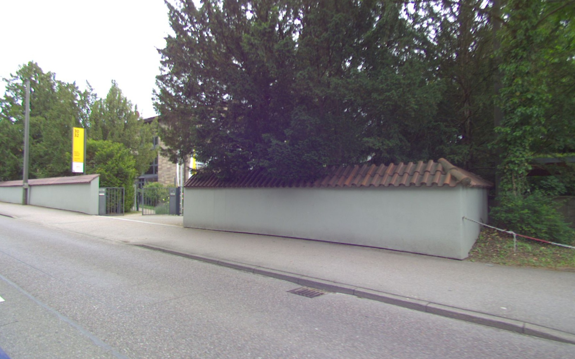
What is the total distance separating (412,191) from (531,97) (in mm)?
4807

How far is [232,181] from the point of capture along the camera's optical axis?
1140 centimetres

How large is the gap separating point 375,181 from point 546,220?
14.5 feet

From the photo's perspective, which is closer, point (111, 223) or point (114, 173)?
point (111, 223)

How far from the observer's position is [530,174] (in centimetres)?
983

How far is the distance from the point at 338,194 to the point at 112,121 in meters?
20.3

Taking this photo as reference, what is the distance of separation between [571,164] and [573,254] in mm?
2558

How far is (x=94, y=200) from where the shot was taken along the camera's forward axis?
60.0 ft

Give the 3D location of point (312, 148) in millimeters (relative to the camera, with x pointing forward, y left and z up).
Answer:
(8844, -614, 760)

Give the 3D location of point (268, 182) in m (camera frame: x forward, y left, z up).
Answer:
(10.39, 0.58, -0.07)

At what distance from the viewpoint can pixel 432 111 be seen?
809 cm

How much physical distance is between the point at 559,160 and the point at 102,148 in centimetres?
2301

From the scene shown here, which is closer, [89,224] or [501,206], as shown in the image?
[501,206]

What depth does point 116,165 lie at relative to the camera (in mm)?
21077

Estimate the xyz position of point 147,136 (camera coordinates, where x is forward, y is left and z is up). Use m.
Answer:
(26.00, 10.72, 3.23)

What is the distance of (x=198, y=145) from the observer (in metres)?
12.4

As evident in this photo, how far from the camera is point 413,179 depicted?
785 centimetres

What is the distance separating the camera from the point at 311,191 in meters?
9.32

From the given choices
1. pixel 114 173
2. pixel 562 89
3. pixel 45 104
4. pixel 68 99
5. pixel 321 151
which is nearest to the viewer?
pixel 321 151

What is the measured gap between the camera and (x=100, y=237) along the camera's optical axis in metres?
10.8

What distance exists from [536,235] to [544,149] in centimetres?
265

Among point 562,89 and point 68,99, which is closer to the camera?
point 562,89

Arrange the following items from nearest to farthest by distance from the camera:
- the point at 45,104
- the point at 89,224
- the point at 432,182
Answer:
the point at 432,182
the point at 89,224
the point at 45,104
